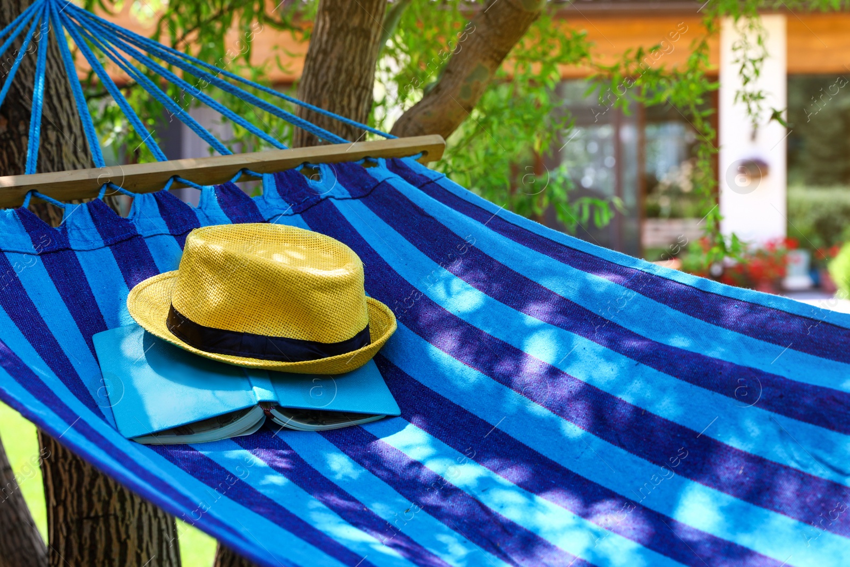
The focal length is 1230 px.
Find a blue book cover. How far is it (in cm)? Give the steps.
Location: (215, 385)
Endpoints: (103, 378), (393, 400)
Apparent size = √((393 − 103)² + (400 − 378)²) = 291 px
True size ≈ 28.0 cm
Distance from the camera = focal length × true size / apparent size = 1230 × 28.0 / 291 = 118.4 cm
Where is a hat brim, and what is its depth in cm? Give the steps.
Location: (160, 303)
Endpoints: (127, 306), (379, 349)
Apparent size = √((379 − 127)² + (349 − 306)²) = 256 px
True size ≈ 25.5 cm
Distance from the camera = focal length × true size / apparent size = 1230 × 25.5 / 256 = 122.5 cm
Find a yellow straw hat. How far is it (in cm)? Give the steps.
Location: (267, 302)
Endpoints: (134, 286), (394, 317)
Apparent size = √((394 − 134)² + (317 − 286)²) = 262 px
True size ≈ 25.5 cm
Distance from the camera = focal length × true size / apparent size = 1230 × 25.5 / 262 = 119.7 cm
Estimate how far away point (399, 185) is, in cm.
142.3
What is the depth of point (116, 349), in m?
1.17
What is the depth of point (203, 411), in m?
1.14
